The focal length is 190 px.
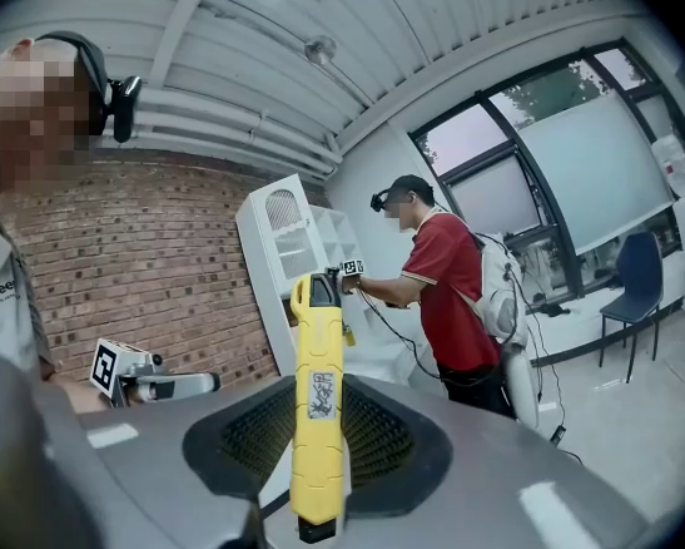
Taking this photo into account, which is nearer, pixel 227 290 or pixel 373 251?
pixel 227 290

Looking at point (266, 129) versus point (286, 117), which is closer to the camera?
point (266, 129)

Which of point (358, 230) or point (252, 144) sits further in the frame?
point (358, 230)

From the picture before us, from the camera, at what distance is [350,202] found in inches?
81.58

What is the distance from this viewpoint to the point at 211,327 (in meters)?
0.878

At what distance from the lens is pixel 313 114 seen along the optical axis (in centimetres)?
159.1

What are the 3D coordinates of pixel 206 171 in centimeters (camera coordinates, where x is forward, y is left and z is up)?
(113.5, 101.1, 80.6)

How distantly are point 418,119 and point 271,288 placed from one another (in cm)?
225.1

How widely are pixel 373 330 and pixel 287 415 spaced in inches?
57.32

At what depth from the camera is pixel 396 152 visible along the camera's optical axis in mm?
1742

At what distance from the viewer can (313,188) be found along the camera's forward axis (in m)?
2.089

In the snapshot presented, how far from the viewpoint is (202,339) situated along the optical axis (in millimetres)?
821

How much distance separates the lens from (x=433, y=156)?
1.804 meters

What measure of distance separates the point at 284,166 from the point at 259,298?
1.369 m

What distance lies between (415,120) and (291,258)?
202.1cm

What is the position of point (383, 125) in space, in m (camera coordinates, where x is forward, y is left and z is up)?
(1.767, -0.471, 1.599)

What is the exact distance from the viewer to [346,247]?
169.6 cm

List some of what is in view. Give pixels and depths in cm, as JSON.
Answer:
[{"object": "knife", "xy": [317, 342], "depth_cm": 10.7}]
